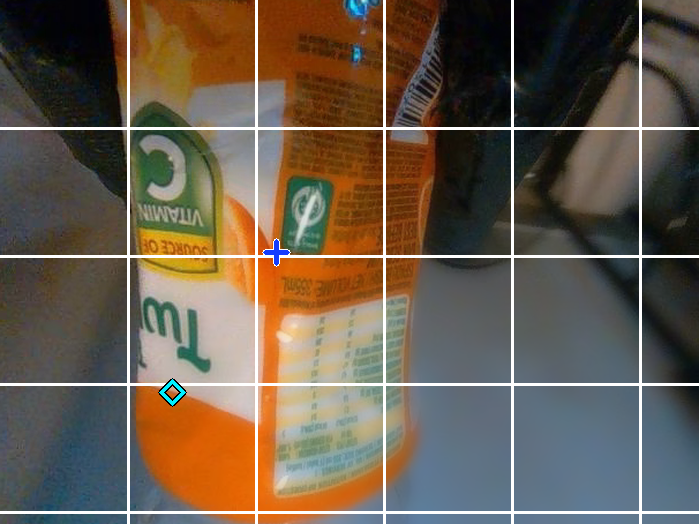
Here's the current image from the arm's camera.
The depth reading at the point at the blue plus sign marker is 2.4 in.
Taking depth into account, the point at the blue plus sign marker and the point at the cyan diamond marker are 1.0 in apart.
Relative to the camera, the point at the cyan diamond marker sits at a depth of 2.6 in.
